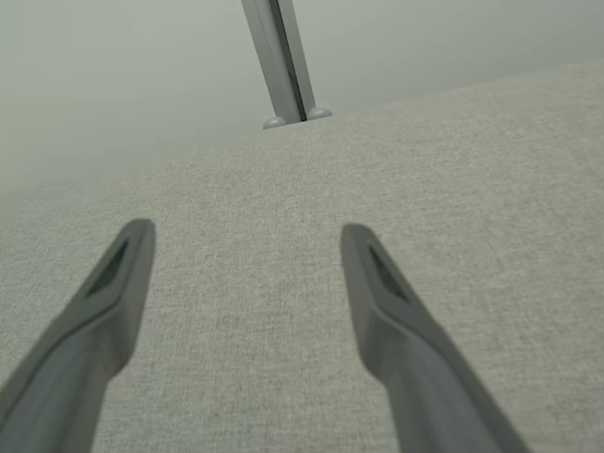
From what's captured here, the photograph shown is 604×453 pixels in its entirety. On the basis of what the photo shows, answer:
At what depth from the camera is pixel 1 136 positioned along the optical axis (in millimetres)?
757

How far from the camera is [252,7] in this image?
24.55 inches

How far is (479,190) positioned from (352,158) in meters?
0.092

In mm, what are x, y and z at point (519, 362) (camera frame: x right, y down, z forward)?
(82, 51, 188)

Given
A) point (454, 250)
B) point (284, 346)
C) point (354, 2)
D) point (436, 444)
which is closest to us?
point (436, 444)

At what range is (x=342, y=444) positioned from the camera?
17.8 cm

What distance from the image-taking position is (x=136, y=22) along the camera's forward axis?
0.636m

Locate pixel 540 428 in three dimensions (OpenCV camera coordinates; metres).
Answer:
(0.081, 0.069, 0.169)

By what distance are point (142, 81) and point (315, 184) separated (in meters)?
0.491

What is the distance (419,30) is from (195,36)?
30.6 cm

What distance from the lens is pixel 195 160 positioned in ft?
1.314

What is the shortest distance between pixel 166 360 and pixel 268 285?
0.063 metres

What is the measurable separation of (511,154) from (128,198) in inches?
10.94

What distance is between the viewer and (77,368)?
0.226ft

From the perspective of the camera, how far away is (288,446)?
181 millimetres

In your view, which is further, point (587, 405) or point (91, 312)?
point (587, 405)

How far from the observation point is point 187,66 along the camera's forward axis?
0.674 meters

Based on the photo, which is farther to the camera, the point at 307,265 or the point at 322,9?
the point at 322,9

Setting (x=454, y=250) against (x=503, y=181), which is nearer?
(x=454, y=250)

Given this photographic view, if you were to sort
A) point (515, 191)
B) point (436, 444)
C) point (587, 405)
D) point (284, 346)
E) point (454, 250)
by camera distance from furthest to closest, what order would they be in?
point (515, 191)
point (454, 250)
point (284, 346)
point (587, 405)
point (436, 444)

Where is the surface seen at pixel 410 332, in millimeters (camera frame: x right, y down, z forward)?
(17, 17, 80)

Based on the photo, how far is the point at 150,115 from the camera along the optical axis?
72.2 centimetres

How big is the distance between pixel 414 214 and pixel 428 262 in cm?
3.9
